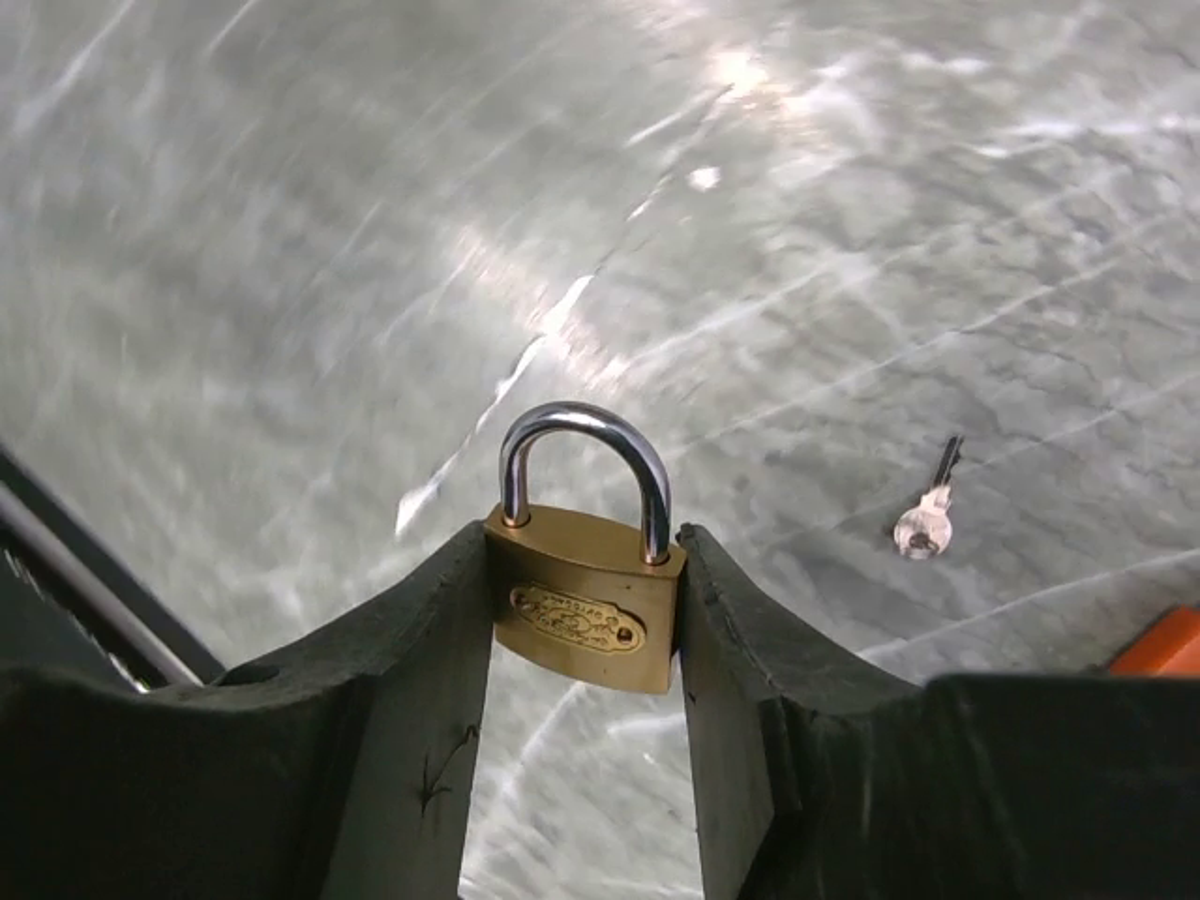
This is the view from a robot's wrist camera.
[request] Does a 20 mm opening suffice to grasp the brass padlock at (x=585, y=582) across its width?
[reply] nope
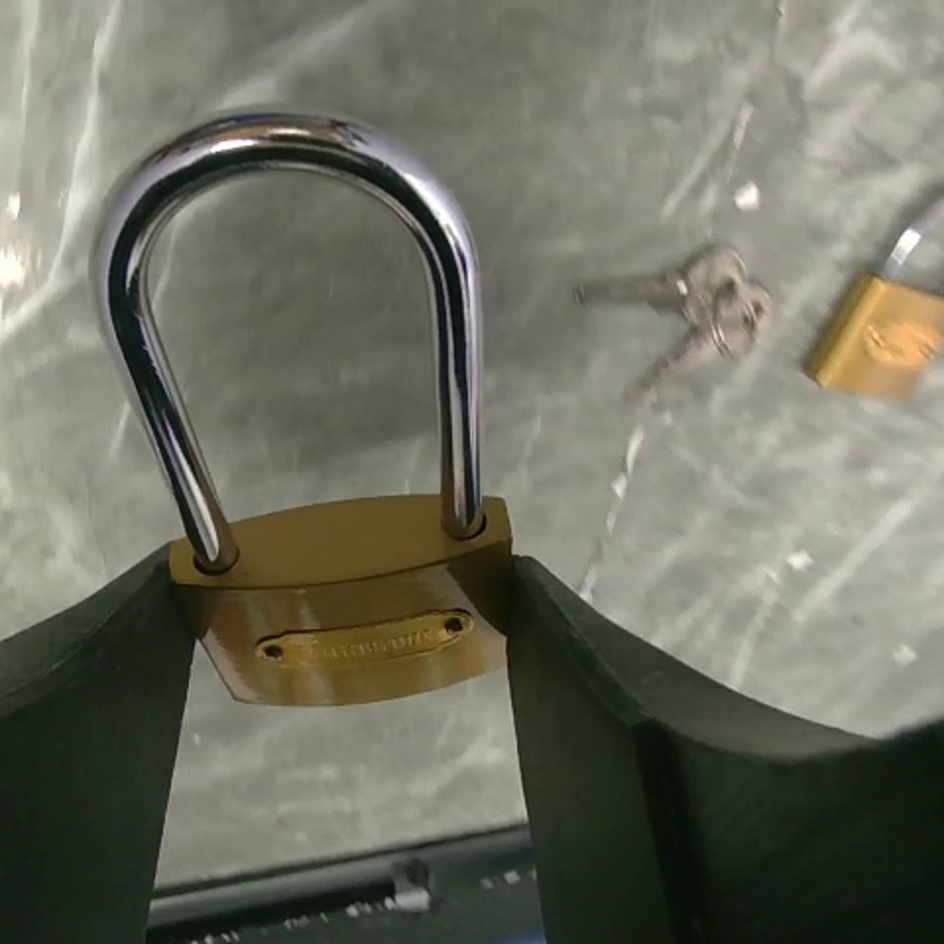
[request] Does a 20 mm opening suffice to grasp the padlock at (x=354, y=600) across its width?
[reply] nope
